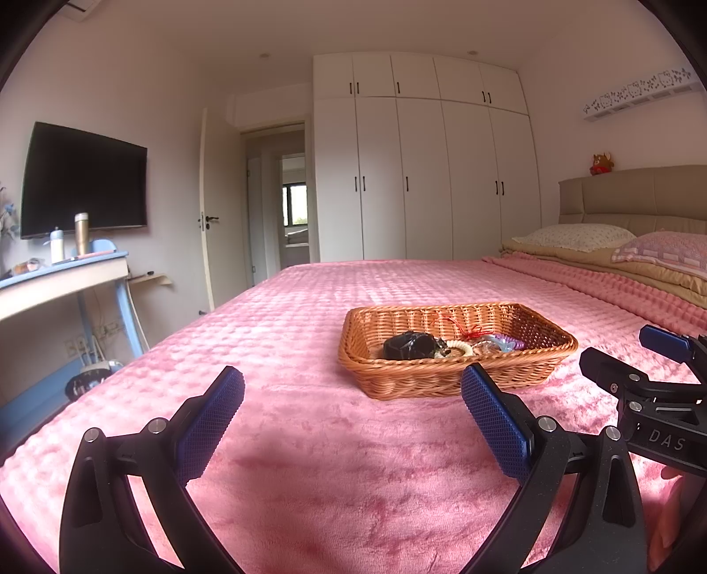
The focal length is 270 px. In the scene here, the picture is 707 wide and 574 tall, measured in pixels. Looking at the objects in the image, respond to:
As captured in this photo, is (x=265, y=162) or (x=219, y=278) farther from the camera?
(x=265, y=162)

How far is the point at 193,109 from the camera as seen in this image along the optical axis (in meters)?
1.678

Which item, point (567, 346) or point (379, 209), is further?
point (379, 209)

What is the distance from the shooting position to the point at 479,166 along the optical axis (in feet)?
6.660

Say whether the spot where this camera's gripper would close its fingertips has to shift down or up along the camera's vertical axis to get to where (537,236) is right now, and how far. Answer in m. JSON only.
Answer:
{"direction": "up", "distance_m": 0.366}

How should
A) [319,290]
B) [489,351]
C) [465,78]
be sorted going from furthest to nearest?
[465,78]
[319,290]
[489,351]

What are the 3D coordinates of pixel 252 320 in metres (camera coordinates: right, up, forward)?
(-0.223, -0.061, 0.567)

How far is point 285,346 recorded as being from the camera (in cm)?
42.9

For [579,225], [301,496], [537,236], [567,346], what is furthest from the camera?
[537,236]

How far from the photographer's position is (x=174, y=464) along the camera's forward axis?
0.050 metres

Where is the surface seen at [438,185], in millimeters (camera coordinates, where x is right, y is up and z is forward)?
(714, 897, 2088)

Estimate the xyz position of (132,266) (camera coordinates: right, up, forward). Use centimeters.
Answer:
(-141.8, 17.0, 131.7)

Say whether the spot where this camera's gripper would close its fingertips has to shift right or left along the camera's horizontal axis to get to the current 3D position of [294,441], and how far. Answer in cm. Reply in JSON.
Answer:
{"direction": "left", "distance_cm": 5.4}

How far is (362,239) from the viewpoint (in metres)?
2.199

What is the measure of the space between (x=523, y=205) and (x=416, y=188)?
1.060 m

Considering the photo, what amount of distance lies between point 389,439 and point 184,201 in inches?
89.09

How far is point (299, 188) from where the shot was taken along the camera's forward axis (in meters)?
4.400

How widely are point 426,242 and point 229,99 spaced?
2677mm

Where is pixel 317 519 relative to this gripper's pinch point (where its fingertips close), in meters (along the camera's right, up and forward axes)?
(-0.024, -0.119, 0.004)

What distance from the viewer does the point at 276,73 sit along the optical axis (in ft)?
6.943

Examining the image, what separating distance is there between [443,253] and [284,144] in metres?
2.644

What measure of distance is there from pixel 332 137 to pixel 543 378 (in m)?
2.272

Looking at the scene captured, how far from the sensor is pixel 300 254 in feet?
15.617

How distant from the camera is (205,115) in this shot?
5.774ft

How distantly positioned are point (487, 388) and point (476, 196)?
2416 mm

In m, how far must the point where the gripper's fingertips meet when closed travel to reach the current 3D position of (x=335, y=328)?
0.375

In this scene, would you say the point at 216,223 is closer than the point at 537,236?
No
